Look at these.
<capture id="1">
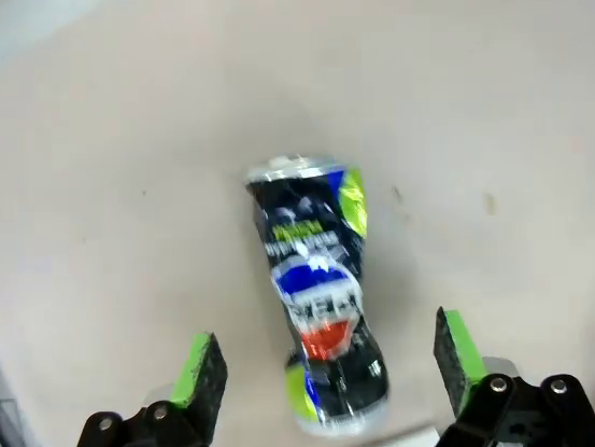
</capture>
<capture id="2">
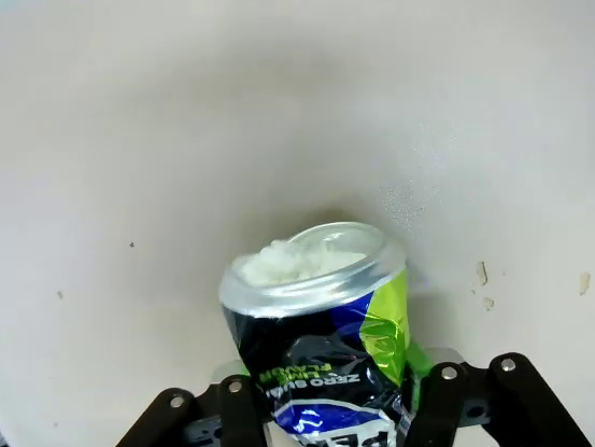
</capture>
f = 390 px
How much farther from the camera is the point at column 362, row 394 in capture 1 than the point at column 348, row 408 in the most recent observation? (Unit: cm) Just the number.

6.7

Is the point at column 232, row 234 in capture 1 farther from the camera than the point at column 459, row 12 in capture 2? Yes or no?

Yes

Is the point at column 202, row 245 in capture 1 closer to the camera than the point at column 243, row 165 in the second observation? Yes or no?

No

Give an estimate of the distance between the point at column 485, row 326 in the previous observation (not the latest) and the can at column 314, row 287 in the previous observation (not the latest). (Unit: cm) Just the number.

12.9

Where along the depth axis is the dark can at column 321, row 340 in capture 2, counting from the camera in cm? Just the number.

10.3

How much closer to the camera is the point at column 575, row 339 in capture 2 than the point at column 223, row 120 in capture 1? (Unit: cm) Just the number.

5.8

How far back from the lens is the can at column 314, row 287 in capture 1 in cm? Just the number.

17.3

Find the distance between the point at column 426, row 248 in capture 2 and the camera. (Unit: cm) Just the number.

14.9

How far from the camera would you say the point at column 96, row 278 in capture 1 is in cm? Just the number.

22.3

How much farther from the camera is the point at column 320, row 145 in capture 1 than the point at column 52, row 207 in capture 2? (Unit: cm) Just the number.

6.2

